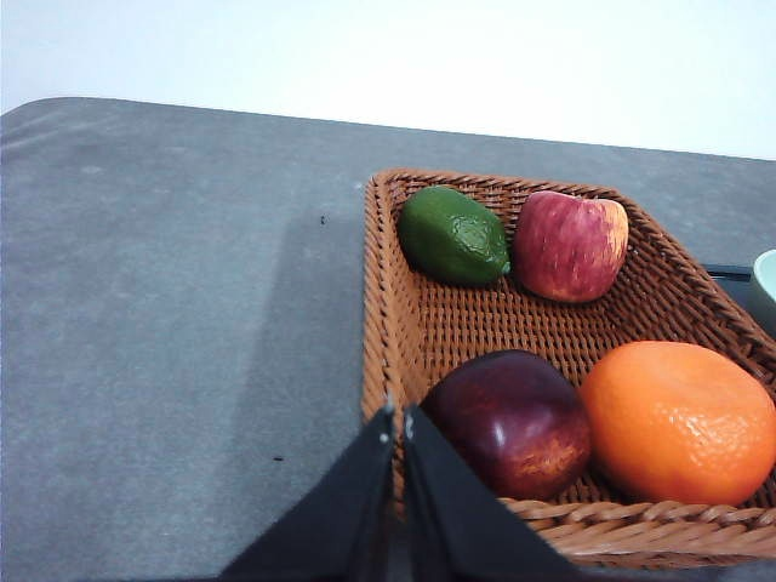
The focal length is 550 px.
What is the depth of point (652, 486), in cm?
21.3
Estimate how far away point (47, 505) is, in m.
0.223
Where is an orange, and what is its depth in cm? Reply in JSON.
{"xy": [683, 423], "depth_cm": 20.8}
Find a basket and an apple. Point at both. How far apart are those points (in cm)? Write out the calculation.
Basket: at (427, 326), depth ≈ 33.5 cm
Apple: at (570, 243), depth ≈ 33.2 cm
Gap across the image ≈ 10.0 cm
Depth gap = 33.5 − 33.2 = 0.3 cm
Straight-line distance = √(gap across the image² + depth gap²) = √(10.0² + 0.3²) = 10.0 cm
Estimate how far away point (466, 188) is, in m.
0.406
